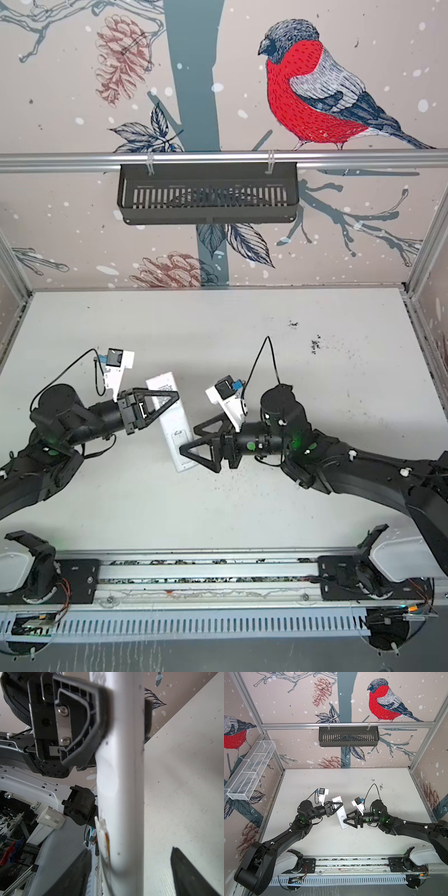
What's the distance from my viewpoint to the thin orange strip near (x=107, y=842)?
8.2 centimeters
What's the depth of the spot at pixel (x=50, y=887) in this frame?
49.0 centimeters
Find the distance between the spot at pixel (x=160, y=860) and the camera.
23.5 centimeters
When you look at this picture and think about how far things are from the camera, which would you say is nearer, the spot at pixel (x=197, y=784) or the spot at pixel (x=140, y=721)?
The spot at pixel (x=140, y=721)
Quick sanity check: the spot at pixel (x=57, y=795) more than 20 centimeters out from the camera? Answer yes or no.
Yes
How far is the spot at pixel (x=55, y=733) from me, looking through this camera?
12.2 centimeters
